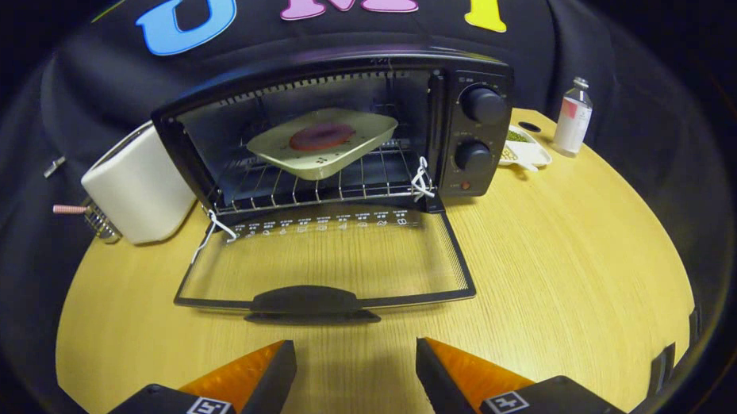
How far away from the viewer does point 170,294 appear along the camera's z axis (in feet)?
0.748

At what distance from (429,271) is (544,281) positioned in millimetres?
127

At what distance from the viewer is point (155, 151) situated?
0.818 feet

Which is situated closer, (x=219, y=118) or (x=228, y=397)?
(x=228, y=397)

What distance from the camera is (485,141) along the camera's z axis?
0.231 meters

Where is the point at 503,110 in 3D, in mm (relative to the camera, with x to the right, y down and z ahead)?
(119, -102, 194)

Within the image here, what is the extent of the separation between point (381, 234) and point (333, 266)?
0.066 m

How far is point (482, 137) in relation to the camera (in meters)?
0.227

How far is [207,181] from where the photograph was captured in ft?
0.856

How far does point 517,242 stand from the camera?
0.255 meters

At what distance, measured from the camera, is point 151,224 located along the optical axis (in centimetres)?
26.8

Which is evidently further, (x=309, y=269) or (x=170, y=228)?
(x=170, y=228)

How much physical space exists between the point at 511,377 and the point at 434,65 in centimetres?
23.4

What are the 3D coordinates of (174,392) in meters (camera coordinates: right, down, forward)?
(-0.071, 0.075, 0.049)

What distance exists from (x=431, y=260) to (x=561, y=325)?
6.21 inches

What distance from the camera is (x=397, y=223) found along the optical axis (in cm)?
28.9

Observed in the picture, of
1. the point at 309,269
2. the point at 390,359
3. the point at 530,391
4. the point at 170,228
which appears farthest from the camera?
the point at 170,228

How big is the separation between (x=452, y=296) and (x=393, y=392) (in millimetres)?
99

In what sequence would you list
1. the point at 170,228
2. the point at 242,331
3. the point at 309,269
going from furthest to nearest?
the point at 170,228
the point at 309,269
the point at 242,331

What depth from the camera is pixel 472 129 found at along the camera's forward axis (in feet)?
0.724

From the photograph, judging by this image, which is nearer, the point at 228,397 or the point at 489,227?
the point at 228,397

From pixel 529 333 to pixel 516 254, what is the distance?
99 millimetres

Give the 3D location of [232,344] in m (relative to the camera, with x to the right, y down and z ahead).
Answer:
(-0.125, 0.142, 0.184)
